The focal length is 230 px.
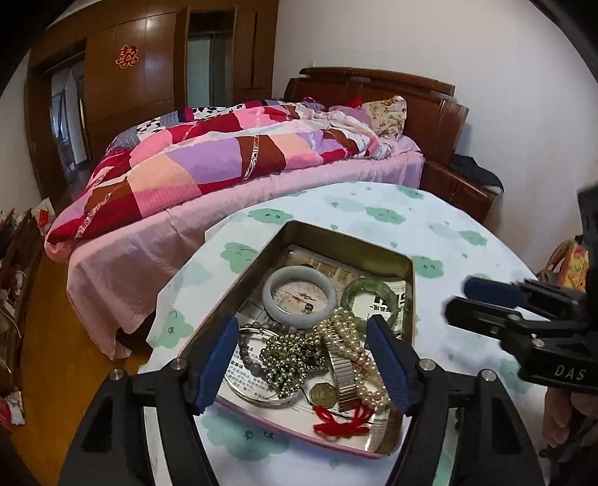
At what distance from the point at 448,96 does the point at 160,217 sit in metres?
1.89

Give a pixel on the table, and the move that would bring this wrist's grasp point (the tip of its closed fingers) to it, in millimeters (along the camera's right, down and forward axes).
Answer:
[467, 232], offset (315, -83, 220)

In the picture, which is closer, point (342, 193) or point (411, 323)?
point (411, 323)

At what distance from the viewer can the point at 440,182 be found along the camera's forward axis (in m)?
1.23

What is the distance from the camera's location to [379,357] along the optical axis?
0.09m

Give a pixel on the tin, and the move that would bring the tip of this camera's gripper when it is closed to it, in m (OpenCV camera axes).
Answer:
(348, 239), offset (0.051, -0.054, 0.116)

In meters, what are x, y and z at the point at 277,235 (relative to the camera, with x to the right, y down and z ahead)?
(-0.024, -0.023, 0.237)

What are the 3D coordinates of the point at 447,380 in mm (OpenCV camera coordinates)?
(52, 43, 61)

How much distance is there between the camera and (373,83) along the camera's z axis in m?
1.47

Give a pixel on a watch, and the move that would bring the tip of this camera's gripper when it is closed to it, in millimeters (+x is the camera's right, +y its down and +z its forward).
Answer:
[342, 370], offset (31, 49, 24)

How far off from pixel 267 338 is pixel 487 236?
44.5cm

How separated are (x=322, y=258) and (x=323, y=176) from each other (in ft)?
2.31

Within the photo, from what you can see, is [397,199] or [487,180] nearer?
[397,199]

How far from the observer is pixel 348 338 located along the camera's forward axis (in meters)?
0.17

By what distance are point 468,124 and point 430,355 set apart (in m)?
1.78

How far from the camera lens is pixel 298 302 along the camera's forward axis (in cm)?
22.5

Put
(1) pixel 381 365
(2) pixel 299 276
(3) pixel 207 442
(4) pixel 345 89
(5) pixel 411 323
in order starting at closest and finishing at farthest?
(1) pixel 381 365
(3) pixel 207 442
(5) pixel 411 323
(2) pixel 299 276
(4) pixel 345 89

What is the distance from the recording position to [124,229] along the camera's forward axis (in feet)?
1.71

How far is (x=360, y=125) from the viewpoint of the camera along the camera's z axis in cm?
114.1

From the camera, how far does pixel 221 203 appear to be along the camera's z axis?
0.68 metres
